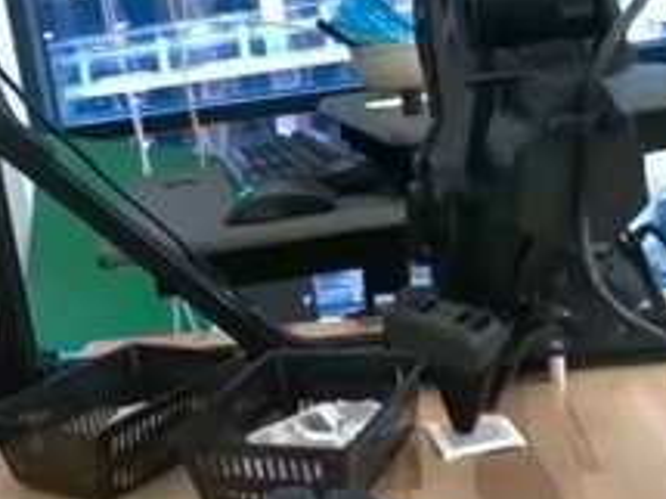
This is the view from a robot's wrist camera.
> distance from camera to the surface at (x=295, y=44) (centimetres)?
The range from the camera to the surface at (x=295, y=44) is 343.7 cm.
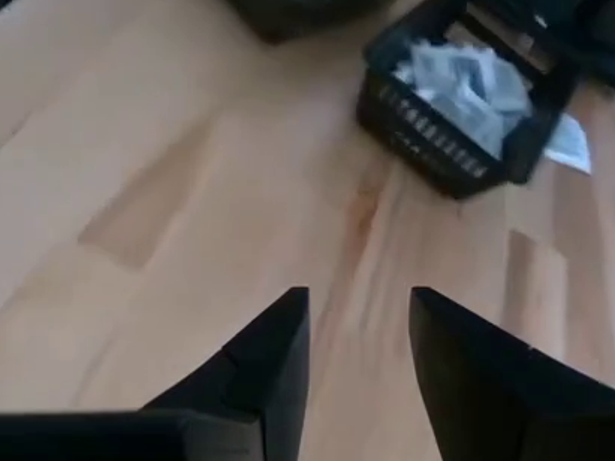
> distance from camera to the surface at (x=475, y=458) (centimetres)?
The range from the camera to the surface at (x=475, y=458) is 7.2 cm.
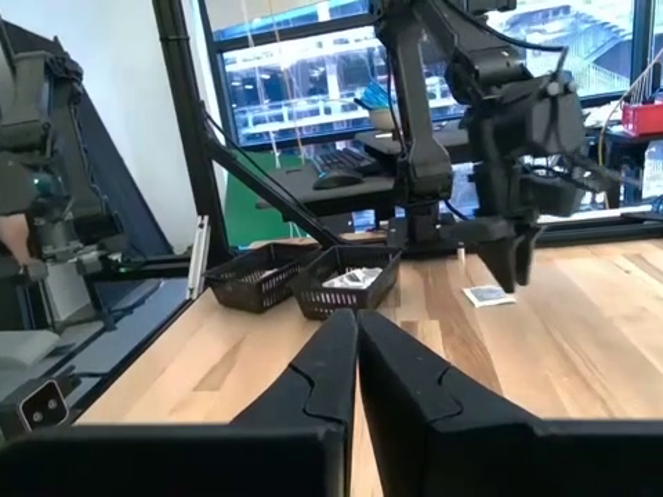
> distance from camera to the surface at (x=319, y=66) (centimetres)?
The range from the camera to the surface at (x=319, y=66) is 329.9 cm.
